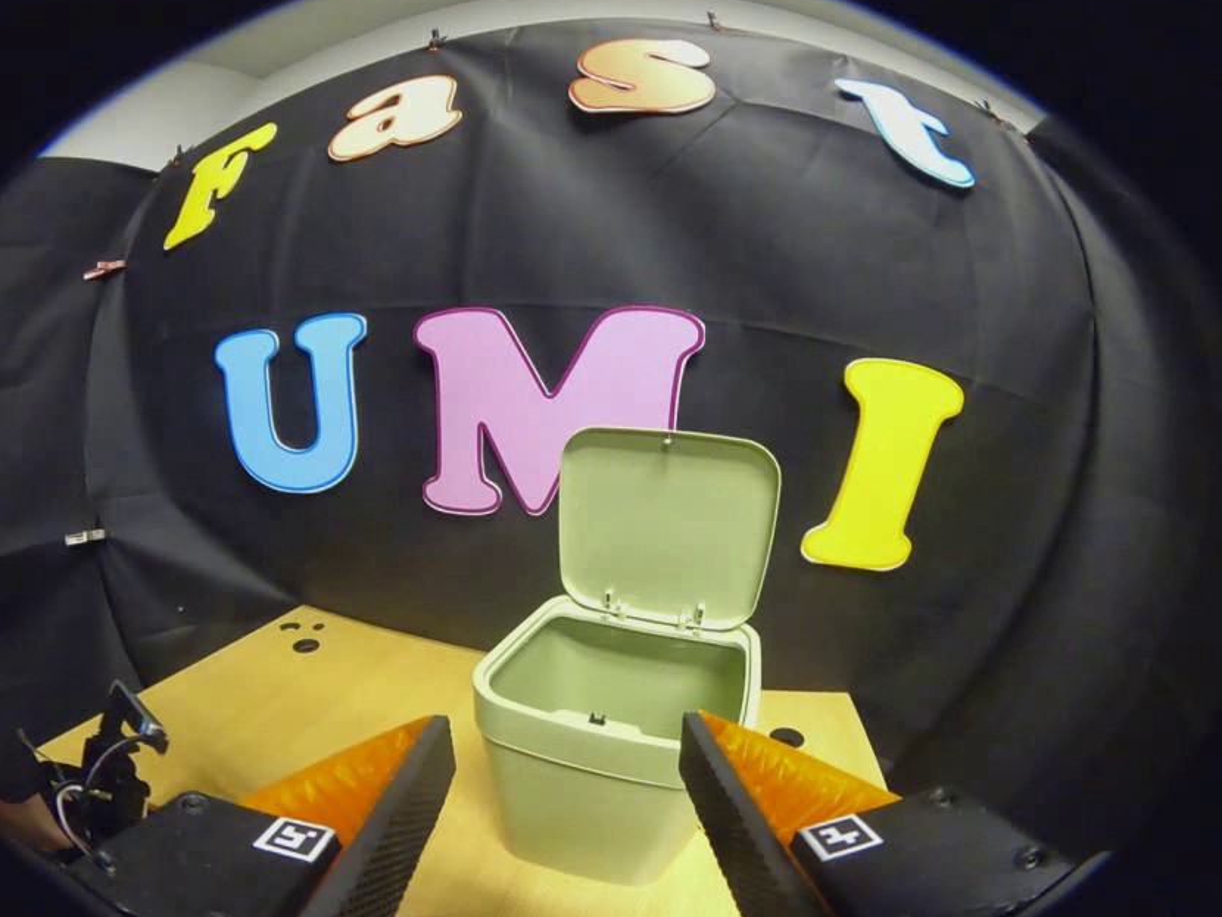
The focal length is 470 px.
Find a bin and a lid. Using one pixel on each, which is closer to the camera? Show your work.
Bin: at (632, 651), depth ~ 45.7 cm
Lid: at (664, 492), depth ~ 39.1 cm
Compare the depths: 39.1 < 45.7
Closer: lid
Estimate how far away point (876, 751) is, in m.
0.63
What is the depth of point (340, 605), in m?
0.83
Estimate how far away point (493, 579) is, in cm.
67.4
